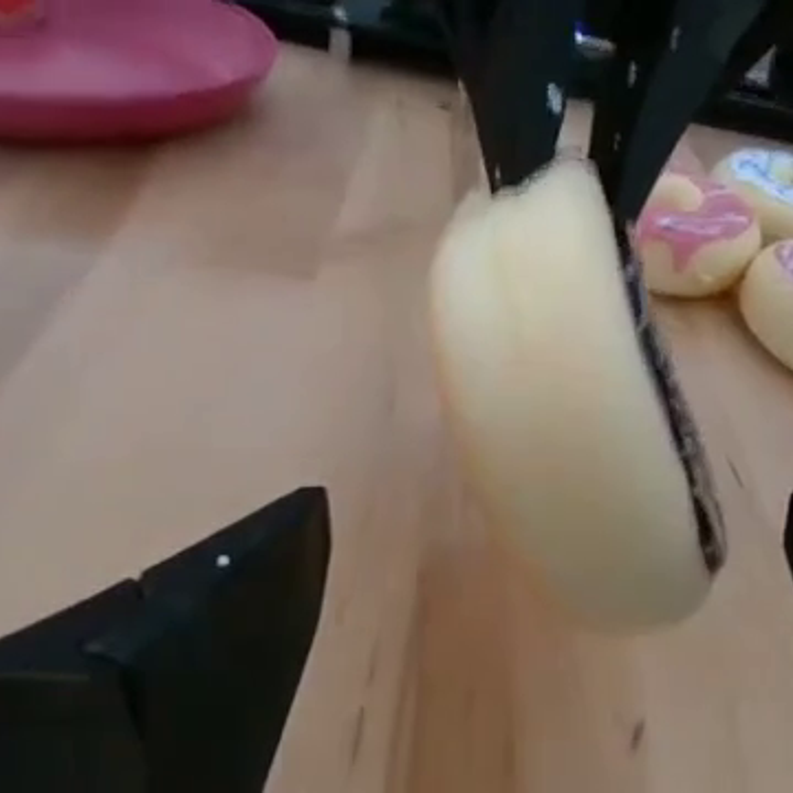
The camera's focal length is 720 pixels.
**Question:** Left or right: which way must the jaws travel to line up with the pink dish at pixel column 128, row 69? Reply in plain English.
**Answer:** Relative to the gripper, the pink dish at pixel column 128, row 69 is on the left.

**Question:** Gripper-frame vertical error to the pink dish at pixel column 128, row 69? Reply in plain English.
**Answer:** The up/down offset of the pink dish at pixel column 128, row 69 from the tool axis, in the gripper's frame, is 9.1cm up.

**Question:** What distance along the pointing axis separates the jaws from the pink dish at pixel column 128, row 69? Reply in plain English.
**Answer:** The approach depth from the fingertips to the pink dish at pixel column 128, row 69 is about 27.7cm.

